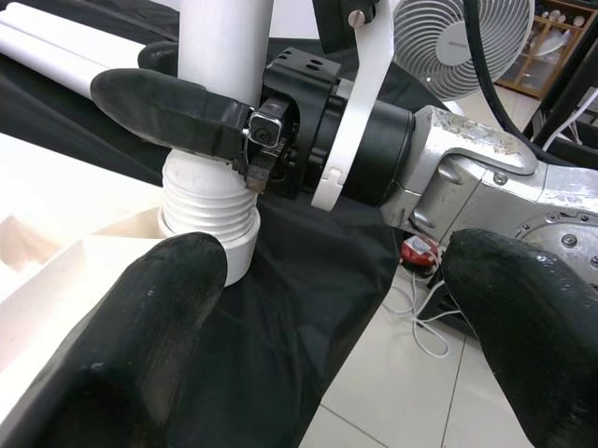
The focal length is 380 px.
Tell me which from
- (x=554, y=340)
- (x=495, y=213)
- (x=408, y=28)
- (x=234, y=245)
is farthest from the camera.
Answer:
(x=408, y=28)

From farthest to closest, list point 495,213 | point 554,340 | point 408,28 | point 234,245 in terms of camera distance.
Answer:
point 408,28, point 234,245, point 495,213, point 554,340

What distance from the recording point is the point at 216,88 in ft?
0.486

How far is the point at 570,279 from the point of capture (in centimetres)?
6.8

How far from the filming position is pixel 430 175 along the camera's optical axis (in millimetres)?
149

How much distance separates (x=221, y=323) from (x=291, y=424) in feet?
0.209

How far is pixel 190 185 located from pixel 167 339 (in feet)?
0.422

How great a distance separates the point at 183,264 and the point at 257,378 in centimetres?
12.7

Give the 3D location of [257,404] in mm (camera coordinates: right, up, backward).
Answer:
(-22, -84, -176)

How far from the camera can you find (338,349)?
0.209 metres

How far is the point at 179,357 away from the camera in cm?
6.9

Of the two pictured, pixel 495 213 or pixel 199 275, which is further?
pixel 495 213

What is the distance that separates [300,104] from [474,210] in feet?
0.268

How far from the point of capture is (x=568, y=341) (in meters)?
0.061

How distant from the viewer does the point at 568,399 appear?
61mm

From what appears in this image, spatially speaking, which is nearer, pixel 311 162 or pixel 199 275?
pixel 199 275

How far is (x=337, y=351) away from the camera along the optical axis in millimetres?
208

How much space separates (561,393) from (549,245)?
0.347 feet

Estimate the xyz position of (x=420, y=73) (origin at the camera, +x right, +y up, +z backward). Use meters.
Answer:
(0.208, 0.272, -0.678)

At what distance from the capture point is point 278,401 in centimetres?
17.9

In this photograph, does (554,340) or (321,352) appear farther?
(321,352)

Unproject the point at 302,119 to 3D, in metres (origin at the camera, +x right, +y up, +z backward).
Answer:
(-0.001, 0.040, -0.146)

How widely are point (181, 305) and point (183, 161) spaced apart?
11.8 centimetres
